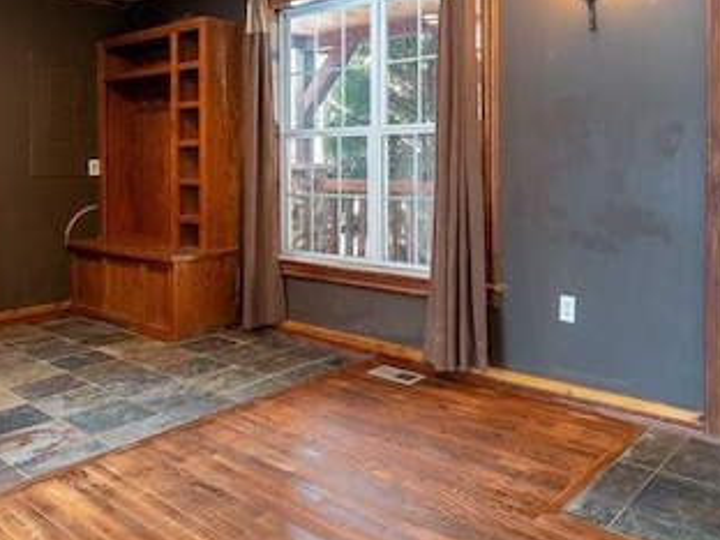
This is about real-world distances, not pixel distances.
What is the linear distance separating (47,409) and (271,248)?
59.7 inches

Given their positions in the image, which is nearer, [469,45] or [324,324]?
[469,45]

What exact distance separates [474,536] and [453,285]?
4.29 feet

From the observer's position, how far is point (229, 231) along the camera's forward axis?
4403 millimetres

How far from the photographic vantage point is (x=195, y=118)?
4.42 m

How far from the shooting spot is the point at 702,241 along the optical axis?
2.54m

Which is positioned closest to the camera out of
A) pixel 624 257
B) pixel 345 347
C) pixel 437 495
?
pixel 437 495

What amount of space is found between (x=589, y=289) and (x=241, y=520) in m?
1.68

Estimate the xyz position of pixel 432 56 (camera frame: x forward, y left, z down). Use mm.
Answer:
(3413, -395, -1155)

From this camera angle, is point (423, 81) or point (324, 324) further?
point (324, 324)

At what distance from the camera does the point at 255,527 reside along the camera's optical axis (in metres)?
2.17

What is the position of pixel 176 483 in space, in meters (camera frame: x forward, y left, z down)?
(2.45, 0.62, 0.71)

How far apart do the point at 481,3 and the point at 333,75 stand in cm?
117

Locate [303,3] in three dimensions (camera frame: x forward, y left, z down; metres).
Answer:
(3.89, 0.34, -1.64)

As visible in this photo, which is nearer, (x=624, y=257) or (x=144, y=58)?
(x=624, y=257)

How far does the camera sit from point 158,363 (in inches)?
148

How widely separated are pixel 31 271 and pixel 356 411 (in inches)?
116

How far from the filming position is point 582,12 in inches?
107

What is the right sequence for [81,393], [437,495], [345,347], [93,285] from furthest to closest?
[93,285]
[345,347]
[81,393]
[437,495]

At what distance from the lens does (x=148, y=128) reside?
16.4ft

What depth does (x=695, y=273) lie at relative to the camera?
8.50 feet

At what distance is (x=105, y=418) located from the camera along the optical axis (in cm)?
304

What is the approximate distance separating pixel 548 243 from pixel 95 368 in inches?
96.5
